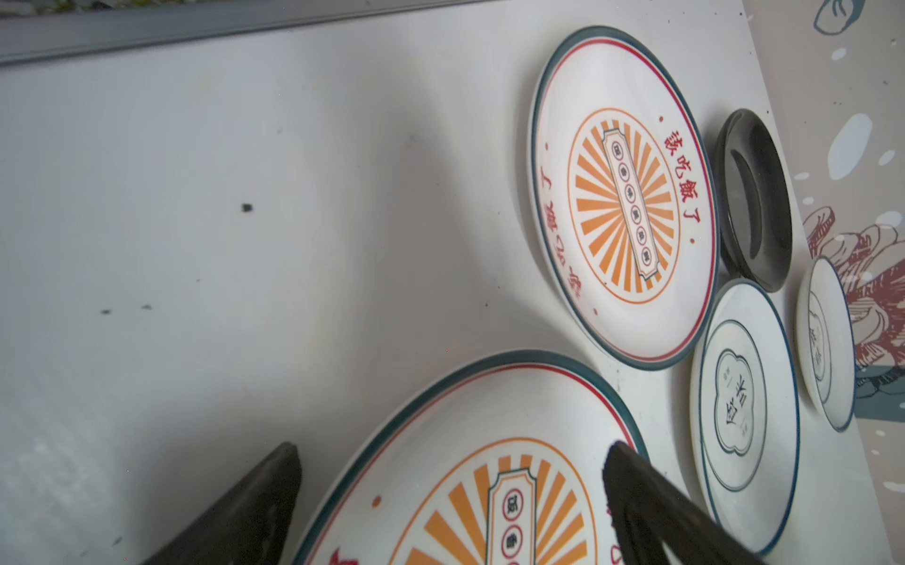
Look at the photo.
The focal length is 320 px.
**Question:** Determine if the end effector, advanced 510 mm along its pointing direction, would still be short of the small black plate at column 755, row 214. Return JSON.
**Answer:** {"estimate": false}

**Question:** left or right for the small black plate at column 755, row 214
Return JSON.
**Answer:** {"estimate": "right"}

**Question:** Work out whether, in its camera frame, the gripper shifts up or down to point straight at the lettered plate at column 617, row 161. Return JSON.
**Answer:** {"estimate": "up"}

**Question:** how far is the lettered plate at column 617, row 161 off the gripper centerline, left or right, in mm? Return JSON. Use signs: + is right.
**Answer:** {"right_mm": 102}

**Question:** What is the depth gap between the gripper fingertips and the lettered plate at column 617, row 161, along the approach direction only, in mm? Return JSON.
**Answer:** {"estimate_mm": 136}

